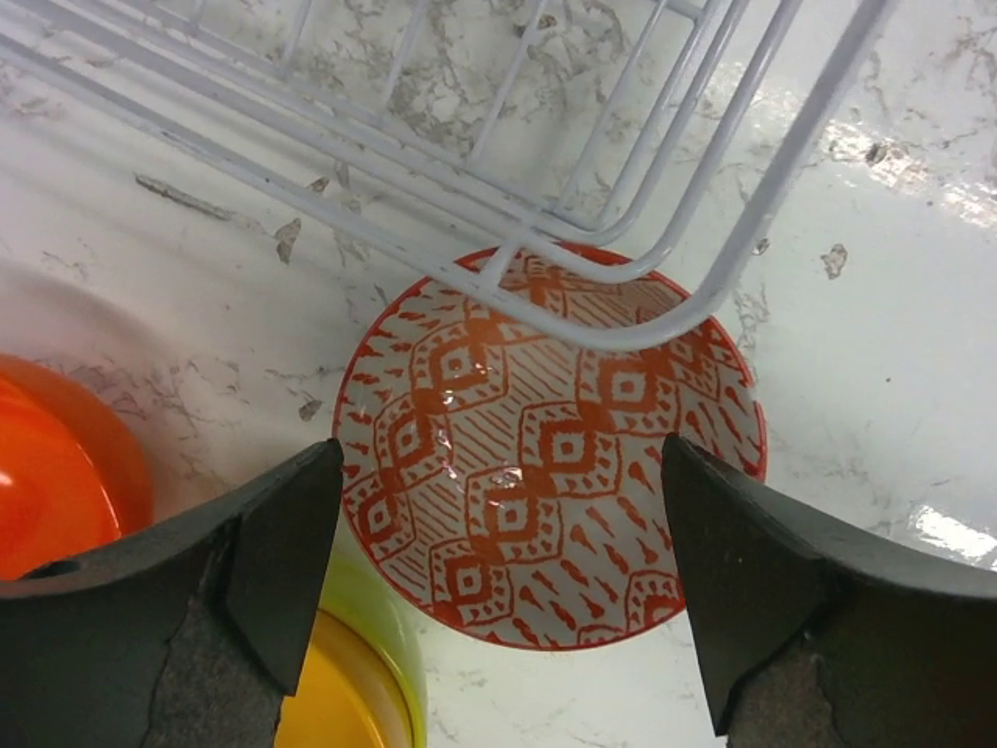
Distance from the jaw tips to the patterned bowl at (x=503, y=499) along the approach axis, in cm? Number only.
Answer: 1.9
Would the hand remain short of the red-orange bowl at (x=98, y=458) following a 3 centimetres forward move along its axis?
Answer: No
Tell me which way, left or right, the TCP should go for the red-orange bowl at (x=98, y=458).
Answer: left
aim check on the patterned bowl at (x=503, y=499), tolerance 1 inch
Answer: No
